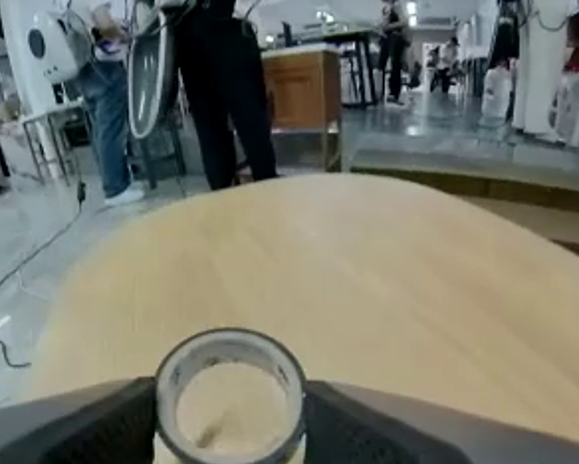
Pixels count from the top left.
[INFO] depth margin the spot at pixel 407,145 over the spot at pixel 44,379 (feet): 5.0
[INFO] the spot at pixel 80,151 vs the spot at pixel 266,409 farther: spot at pixel 80,151
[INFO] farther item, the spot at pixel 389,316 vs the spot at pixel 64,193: spot at pixel 64,193
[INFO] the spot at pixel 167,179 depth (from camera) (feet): 7.4
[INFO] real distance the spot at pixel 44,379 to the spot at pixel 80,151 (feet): 11.2
